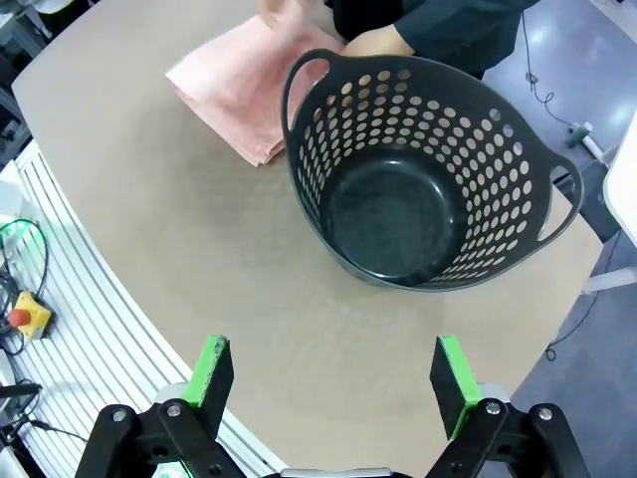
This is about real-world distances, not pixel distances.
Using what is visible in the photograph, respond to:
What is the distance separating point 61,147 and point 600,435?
2212mm

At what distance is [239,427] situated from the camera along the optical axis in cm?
57.7

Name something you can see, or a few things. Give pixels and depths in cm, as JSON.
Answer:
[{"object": "towel", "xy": [236, 88], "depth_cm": 47.0}, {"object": "empty basket", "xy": [424, 172], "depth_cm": 50.6}]

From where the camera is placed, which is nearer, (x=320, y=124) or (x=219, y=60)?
(x=320, y=124)

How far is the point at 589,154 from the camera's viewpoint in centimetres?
148.1

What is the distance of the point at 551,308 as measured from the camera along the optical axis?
0.47 meters

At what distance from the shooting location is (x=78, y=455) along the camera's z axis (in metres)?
0.56

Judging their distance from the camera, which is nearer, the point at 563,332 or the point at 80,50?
the point at 80,50

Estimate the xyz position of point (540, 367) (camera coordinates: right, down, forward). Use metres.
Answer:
(0.926, 0.512, 1.251)

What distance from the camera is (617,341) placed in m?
1.25

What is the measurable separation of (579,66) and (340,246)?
2233 mm

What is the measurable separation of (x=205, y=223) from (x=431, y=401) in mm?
407

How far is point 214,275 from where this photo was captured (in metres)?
0.49

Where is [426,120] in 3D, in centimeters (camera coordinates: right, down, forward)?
(13.4, -15.6, 42.2)

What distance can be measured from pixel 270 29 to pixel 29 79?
0.65m

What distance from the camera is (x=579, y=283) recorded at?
48.1 centimetres

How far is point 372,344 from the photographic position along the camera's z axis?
1.532 ft

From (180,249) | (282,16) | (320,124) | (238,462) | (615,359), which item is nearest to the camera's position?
(320,124)
